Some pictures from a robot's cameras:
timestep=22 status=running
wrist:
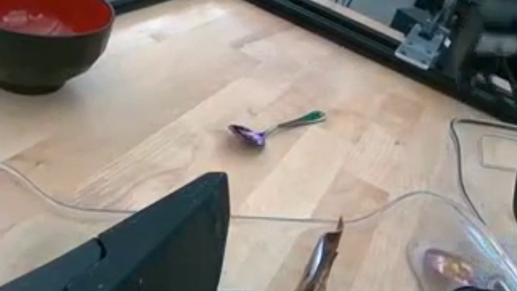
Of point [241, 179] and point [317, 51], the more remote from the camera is point [317, 51].
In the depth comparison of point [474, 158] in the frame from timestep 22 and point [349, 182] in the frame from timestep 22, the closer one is point [349, 182] in the frame from timestep 22.
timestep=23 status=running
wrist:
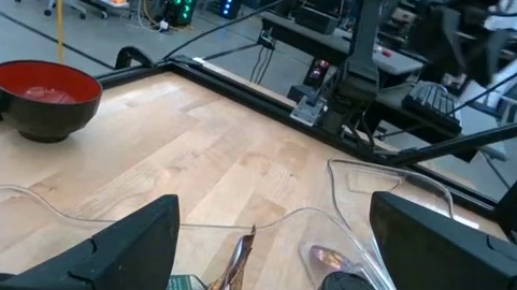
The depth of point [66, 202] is 329 millimeters.
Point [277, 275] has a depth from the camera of 352 millimeters.
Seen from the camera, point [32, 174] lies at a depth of 342 millimeters.
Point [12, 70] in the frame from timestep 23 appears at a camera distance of 382 millimeters.
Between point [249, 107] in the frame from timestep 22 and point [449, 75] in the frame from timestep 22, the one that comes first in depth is point [249, 107] in the frame from timestep 22.
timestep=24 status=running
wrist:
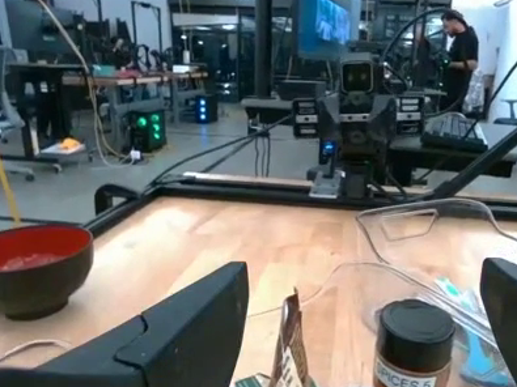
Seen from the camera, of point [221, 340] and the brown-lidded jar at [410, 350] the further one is the brown-lidded jar at [410, 350].
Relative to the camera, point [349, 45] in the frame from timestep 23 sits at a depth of 1082 millimeters.
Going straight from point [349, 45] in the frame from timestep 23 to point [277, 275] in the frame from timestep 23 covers 889 millimeters.
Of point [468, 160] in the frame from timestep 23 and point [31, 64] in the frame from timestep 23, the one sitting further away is point [468, 160] in the frame from timestep 23.
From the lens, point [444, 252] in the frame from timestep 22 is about 408 millimeters away.
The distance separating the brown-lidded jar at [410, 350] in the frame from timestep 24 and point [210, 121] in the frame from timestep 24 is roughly 5469 millimeters.
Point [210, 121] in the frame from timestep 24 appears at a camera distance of 5560 millimeters.
